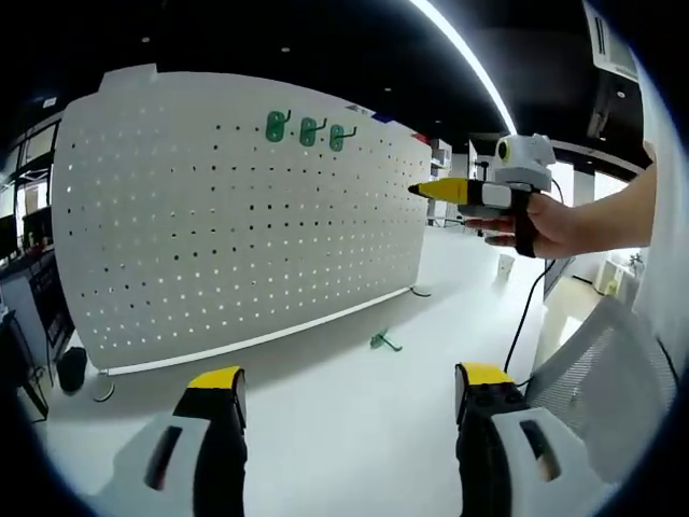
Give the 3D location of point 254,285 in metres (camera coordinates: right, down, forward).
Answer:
(-0.131, 0.032, 0.301)

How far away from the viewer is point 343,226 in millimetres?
379

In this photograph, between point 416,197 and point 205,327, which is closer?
point 205,327

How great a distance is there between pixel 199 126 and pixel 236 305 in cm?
24.1

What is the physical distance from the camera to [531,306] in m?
0.494

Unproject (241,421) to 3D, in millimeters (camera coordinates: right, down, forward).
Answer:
(-45, 68, 72)

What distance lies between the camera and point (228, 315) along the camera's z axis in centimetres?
28.4

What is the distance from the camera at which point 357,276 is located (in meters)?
0.436

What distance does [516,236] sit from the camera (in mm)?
246

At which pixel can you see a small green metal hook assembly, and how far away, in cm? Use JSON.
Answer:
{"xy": [382, 343], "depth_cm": 35.9}

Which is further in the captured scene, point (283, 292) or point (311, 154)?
point (283, 292)

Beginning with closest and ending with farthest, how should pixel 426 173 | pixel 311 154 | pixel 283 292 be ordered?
pixel 311 154, pixel 283 292, pixel 426 173

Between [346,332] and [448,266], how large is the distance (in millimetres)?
595

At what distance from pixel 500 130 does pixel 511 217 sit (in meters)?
5.027

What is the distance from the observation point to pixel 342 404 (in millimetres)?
233

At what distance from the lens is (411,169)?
1.502 feet

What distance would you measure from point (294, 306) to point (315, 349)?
0.077 meters

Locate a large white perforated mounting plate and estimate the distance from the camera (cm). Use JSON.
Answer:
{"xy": [237, 215], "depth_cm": 25.9}

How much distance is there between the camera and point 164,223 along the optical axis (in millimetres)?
197

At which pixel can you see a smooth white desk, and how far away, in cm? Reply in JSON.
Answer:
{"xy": [323, 416], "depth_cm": 21.3}
